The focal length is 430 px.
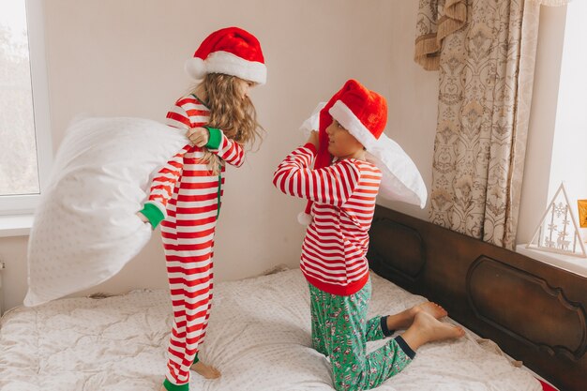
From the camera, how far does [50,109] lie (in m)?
1.85

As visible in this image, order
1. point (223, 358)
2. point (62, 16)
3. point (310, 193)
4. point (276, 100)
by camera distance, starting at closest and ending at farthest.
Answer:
1. point (310, 193)
2. point (223, 358)
3. point (62, 16)
4. point (276, 100)

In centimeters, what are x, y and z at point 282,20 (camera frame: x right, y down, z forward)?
(-5, -88, 215)

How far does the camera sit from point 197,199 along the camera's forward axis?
1.27 m

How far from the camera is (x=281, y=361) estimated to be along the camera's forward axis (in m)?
1.40

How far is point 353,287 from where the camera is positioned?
132 centimetres

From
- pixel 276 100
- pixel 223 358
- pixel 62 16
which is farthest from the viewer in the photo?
pixel 276 100

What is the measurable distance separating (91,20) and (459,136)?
163 cm

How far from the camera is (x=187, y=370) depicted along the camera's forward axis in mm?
1254

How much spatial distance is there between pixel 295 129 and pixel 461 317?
1202 millimetres

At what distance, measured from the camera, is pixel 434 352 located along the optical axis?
1.47 meters

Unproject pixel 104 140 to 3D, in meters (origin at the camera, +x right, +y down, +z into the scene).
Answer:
(-0.45, -0.13, 1.02)

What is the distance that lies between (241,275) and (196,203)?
3.57 feet

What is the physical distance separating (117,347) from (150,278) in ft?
2.00

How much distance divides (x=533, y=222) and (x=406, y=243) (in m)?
0.58

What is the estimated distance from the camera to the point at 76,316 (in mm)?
1690

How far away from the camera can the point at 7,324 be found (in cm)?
159

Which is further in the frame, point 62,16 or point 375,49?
point 375,49

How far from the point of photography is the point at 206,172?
1.28 meters

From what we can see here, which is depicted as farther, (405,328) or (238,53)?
(405,328)

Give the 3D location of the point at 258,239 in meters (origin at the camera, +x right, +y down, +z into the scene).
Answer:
(-0.19, 0.24, 2.28)

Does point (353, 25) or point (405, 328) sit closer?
point (405, 328)

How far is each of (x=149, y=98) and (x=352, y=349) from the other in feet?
4.61
